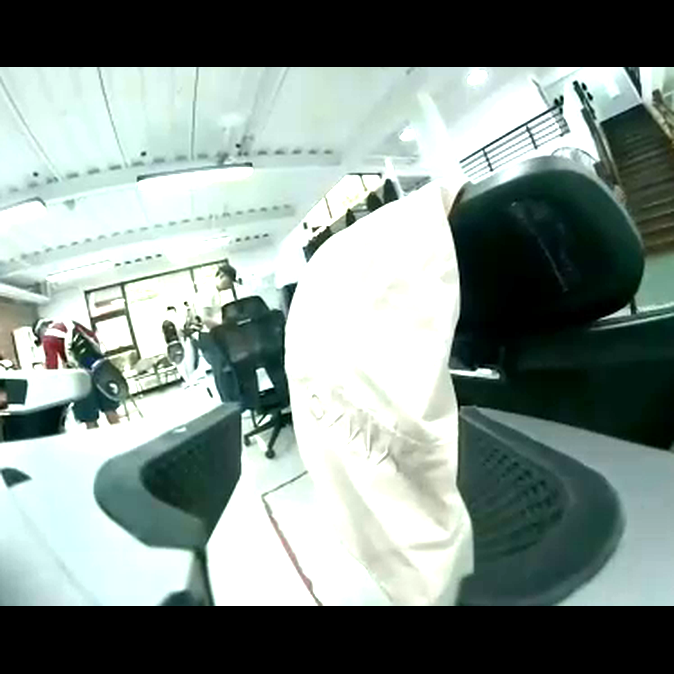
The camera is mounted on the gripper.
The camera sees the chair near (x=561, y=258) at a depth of 17.7 centimetres.
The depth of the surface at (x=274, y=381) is 195.8 centimetres.
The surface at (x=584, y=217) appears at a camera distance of 14.8 centimetres.
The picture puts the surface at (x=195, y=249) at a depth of 430.4 centimetres.
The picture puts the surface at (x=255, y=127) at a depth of 224.6 centimetres.
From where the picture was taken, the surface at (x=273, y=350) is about 195.5 centimetres away.
